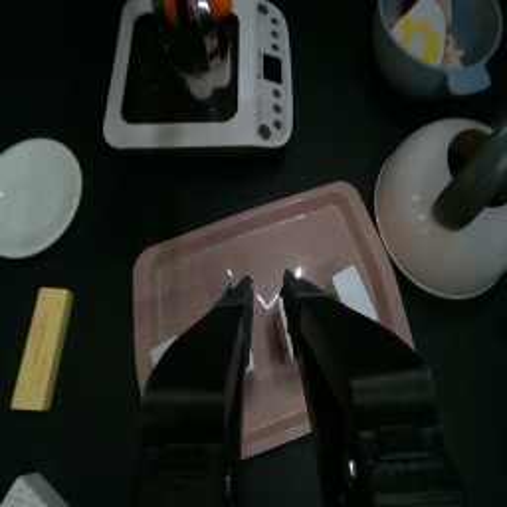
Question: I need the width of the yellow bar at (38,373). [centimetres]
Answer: 3.0 centimetres

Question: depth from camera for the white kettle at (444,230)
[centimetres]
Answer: 24.3 centimetres

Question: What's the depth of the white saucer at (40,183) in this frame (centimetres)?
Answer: 32.8 centimetres

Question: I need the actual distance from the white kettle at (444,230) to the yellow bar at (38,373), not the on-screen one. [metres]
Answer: 0.344 metres

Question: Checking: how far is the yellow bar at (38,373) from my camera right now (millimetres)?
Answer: 260 millimetres

